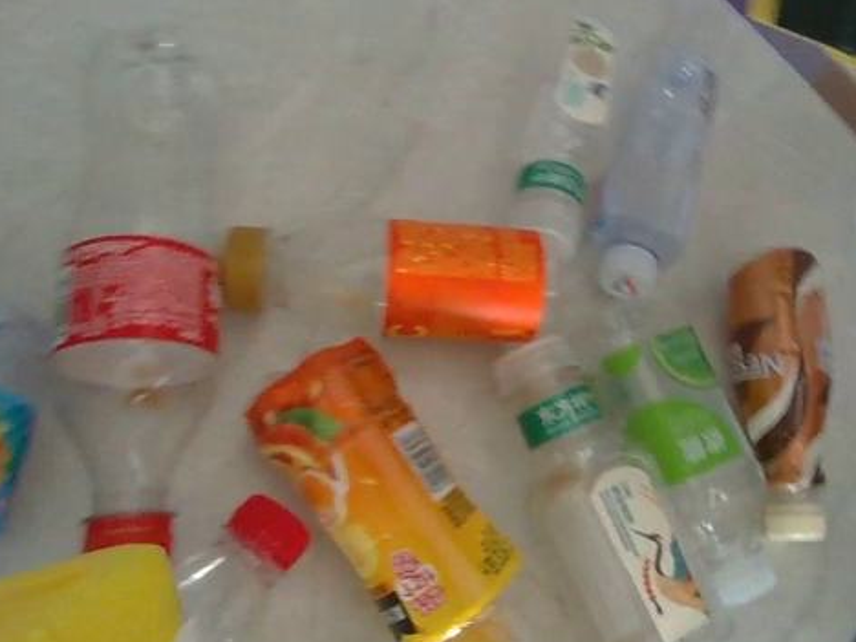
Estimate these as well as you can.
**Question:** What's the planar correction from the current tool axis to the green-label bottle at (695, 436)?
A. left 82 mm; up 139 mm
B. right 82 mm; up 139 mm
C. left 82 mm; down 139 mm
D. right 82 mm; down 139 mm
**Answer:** D

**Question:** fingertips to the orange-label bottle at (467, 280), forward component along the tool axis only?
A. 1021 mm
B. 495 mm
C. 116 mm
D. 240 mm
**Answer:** D

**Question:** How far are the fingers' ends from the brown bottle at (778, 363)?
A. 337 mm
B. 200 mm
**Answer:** A

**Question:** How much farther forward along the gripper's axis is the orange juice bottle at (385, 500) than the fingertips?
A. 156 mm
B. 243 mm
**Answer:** A

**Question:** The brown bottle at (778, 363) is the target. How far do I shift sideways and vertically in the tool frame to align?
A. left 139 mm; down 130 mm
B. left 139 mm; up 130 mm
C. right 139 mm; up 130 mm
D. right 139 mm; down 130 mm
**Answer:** D

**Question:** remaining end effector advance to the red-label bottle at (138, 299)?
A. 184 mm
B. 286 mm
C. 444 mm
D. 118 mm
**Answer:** A

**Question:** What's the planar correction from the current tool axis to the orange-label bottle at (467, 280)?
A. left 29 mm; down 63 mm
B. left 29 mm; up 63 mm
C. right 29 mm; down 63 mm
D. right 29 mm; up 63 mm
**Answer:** A

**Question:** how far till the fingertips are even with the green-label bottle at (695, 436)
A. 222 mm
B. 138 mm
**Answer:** A

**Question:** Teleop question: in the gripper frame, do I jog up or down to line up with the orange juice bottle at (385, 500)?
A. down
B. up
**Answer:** A

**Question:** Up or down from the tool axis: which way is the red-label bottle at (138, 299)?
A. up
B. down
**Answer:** B

